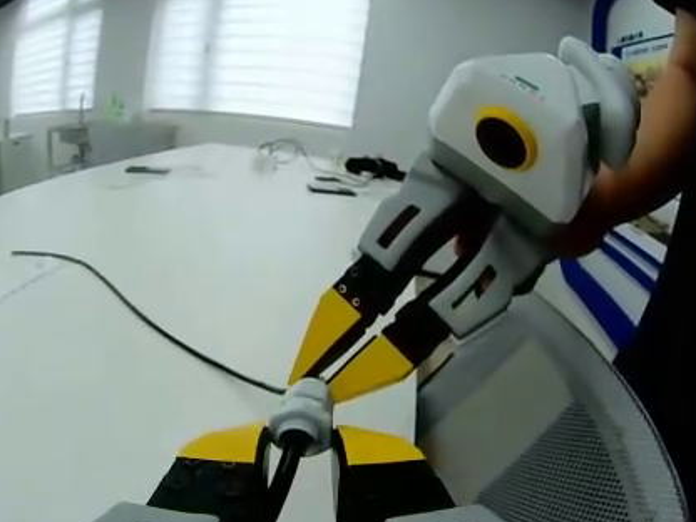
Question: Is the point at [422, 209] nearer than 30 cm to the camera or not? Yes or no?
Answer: yes

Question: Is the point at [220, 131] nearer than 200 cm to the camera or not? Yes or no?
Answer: no

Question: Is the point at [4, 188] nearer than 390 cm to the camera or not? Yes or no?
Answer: yes

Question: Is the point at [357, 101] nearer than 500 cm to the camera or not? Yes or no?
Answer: yes

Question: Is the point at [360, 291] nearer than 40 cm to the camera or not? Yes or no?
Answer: yes

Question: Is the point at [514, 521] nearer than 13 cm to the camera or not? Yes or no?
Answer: no

